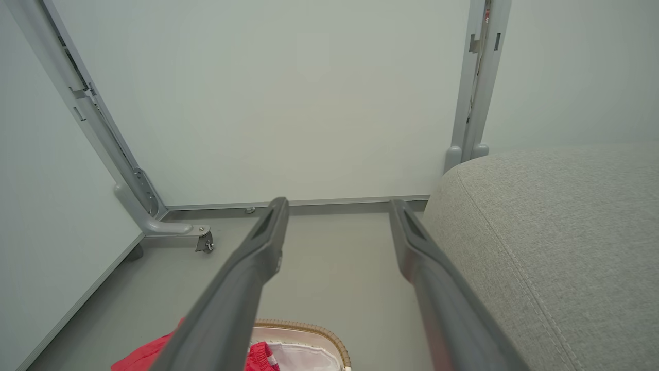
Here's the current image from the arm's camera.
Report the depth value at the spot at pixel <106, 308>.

24.6 inches

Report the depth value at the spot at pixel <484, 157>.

16.0 inches

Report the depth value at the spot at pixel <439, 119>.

24.2 inches

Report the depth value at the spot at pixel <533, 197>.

11.5 inches

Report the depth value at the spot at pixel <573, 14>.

18.7 inches

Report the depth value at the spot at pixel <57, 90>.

20.5 inches

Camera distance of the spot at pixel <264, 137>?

26.6 inches

